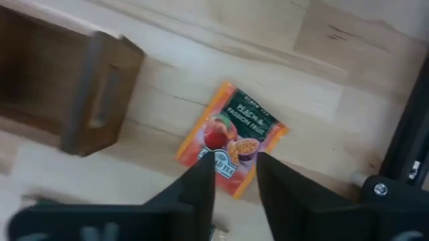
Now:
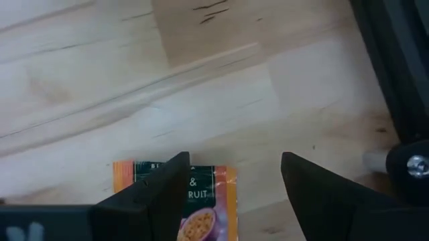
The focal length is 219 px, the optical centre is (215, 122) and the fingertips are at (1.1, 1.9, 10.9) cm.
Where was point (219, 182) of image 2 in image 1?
[272, 132]
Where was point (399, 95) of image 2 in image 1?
[395, 153]
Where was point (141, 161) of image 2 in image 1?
[242, 91]
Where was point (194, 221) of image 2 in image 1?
[246, 142]
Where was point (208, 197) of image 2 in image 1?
[262, 135]
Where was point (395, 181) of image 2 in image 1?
[363, 191]
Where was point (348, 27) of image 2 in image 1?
[399, 102]
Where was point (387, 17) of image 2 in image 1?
[423, 111]
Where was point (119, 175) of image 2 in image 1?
[223, 90]
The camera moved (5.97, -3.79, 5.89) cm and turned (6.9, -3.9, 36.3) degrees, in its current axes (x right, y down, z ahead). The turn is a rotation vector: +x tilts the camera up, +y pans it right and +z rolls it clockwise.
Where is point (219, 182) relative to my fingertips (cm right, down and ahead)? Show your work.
Match in image 1: (272, 132)
Lens distortion: small
Corrected for the turn = (272, 132) rotated by (-6.9, 3.9, -36.3) degrees = (290, 116)
Parallax in x = 290 - 219 = 71 px
Pixels from centre = 290 - 215 = 75 px
Depth = (focal length * move right - pixels from centre * move ahead) / parallax = (219 * 5.97 - 75 * 5.89) / 71 = (1307.43 - 441.75) / 71 = 865.68 / 71 = 12.2 cm
Right of the camera = (x - centre x) * depth / focal length = (219 - 215) * 12.2 / 219 = 0.2 cm
Down from the camera = (y - centre y) * depth / focal length = (182 - 122) * 12.2 / 219 = 3.3 cm
From the fingertips = (right, down, depth) - fingertips = (0.2, 3.3, 12.2) - (1.1, 1.9, 10.9) = (-0.9, 1.4, 1.3) cm
Between the fingers? no
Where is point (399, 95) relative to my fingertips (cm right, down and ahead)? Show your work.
Match in image 1: (395, 153)
Lens distortion: small
Corrected for the turn = (395, 153) rotated by (-6.9, 3.9, -36.3) degrees = (410, 57)
Parallax in y = 57 - 95 = -38 px
Pixels from centre = 57 - 122 = -65 px
Depth = (focal length * move down - pixels from centre * move ahead) / parallax = (219 * (-3.79) - (-65) * 5.89) / (-38) = (-830.01 - (-382.85)) / (-38) = -447.16 / (-38) = 11.8 cm
Right of the camera: about 10.1 cm
Down from the camera: about -1.5 cm
From the fingertips = (right, down, depth) - fingertips = (10.1, -1.5, 11.8) - (1.1, 1.9, 10.9) = (9.0, -3.4, 0.9) cm
Between the fingers? no
